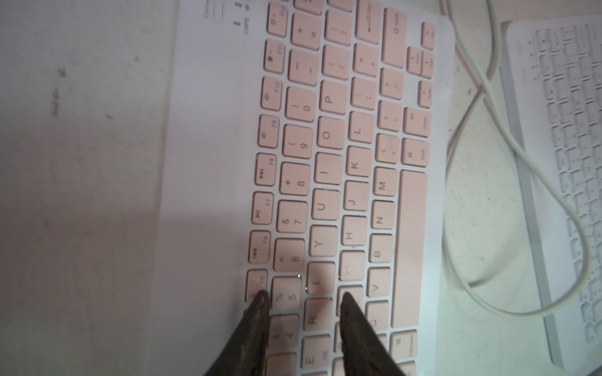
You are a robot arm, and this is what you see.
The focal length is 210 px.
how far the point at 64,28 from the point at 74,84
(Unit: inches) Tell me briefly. Roughly 0.8in.
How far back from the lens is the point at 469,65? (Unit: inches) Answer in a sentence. The point at 469,65 sits about 5.0in away.
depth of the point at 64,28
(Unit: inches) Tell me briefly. Somewhere near 3.0in.
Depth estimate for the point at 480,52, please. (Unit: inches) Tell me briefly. Somewhere near 5.1in.
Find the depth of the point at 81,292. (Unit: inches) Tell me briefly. 3.0in.
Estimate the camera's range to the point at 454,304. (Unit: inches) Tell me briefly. 4.8in.
